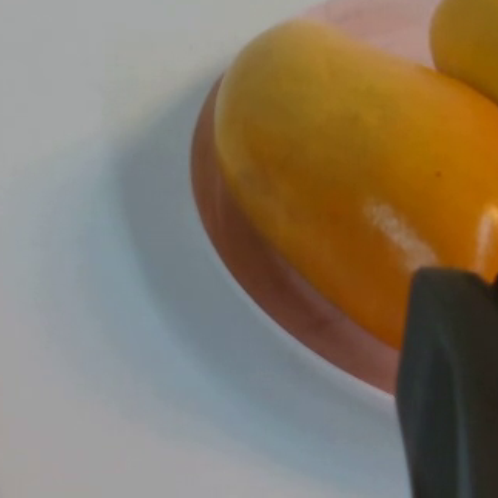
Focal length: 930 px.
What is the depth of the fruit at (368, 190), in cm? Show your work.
Actual span: about 6.3 cm
Edge pixels: (293, 265), (469, 90)
Apparent span = sqrt((469 - 293)^2 + (265 - 90)^2) = 248 px
Distance from the camera = focal length * actual span / apparent span = 930 * 6.3 / 248 = 23.6 cm
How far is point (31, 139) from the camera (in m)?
0.33
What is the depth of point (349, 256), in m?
0.22
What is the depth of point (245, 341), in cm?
25.6
